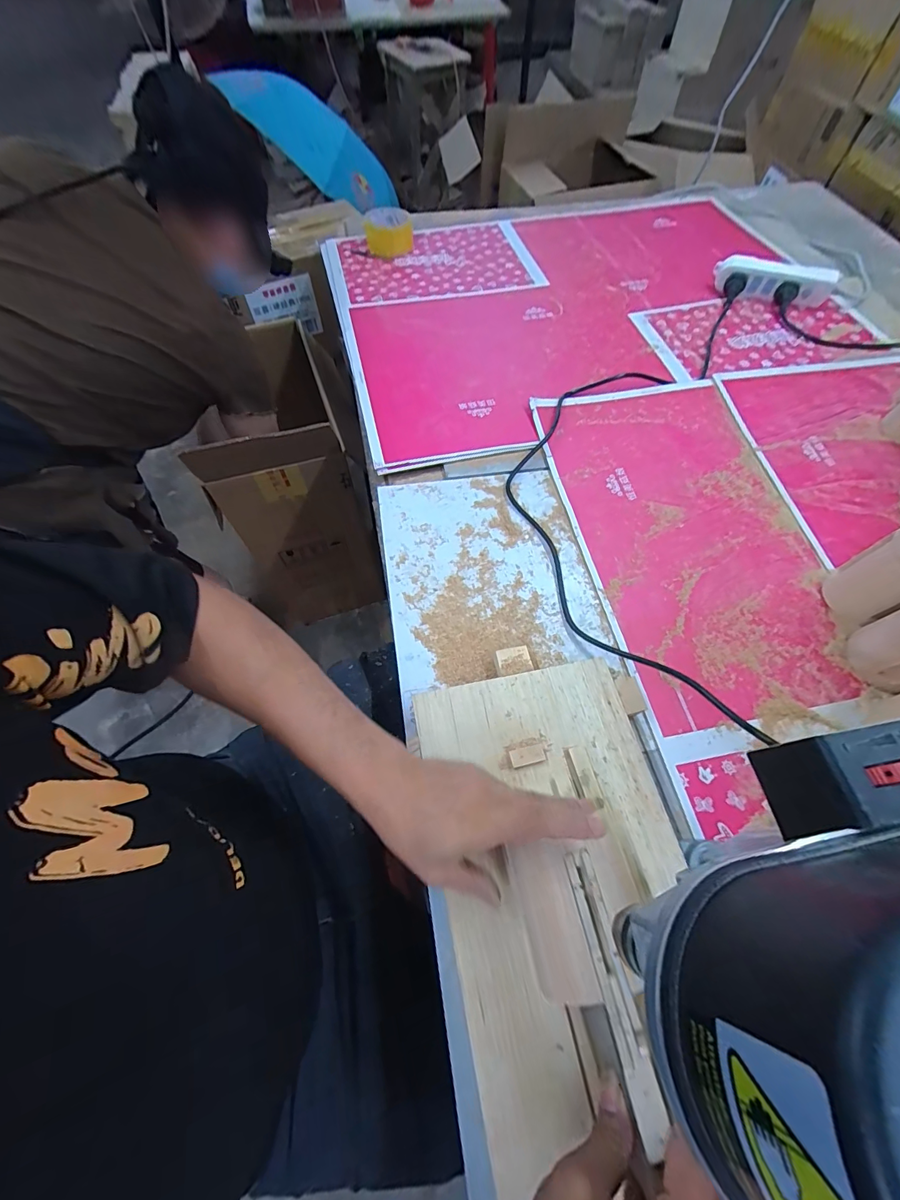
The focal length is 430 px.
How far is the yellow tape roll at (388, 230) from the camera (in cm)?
89.7
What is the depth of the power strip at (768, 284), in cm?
80.5
